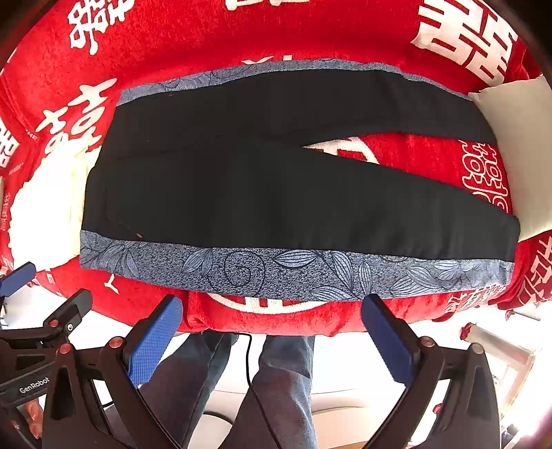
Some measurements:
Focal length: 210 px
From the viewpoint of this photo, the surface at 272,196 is 0.262 m away.
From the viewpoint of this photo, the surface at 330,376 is 0.797 m away.
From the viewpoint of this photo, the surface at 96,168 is 0.279 m away.
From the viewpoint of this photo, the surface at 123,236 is 0.271 m away.
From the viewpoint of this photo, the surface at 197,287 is 0.267 m away.
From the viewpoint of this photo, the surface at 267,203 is 0.262 m away.
